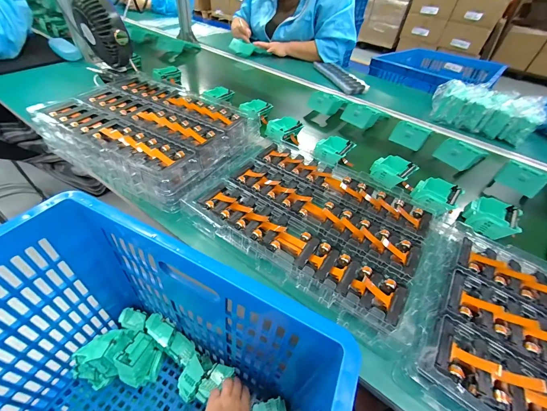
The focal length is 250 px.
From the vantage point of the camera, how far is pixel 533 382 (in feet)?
0.87

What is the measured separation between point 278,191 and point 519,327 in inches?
14.92

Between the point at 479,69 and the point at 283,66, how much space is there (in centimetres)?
138.0

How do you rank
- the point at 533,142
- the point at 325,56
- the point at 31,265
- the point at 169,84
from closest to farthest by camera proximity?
the point at 31,265 → the point at 169,84 → the point at 533,142 → the point at 325,56

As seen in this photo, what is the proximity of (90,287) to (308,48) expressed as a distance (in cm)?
122.4

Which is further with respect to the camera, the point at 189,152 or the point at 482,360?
the point at 189,152

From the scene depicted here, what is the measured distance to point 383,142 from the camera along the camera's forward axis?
711 mm

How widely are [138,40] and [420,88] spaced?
1298mm

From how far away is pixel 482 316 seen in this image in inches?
13.00

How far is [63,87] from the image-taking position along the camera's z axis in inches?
32.23

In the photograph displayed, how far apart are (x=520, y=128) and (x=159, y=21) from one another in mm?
1868

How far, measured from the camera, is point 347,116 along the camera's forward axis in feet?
2.42

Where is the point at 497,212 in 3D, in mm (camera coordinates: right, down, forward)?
(455, 14, 515)

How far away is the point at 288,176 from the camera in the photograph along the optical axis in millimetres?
492

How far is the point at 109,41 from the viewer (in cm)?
64.9

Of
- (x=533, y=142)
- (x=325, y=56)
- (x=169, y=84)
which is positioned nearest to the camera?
(x=169, y=84)

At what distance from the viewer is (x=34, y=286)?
0.40 meters

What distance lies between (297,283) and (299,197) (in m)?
0.16

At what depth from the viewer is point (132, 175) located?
0.43 metres

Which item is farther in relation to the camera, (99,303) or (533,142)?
(533,142)

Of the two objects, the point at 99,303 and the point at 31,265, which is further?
the point at 99,303

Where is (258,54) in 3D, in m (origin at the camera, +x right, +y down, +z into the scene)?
(-0.070, -0.703, 1.186)

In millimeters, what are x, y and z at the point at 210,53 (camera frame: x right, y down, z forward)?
(-298, -722, 1211)
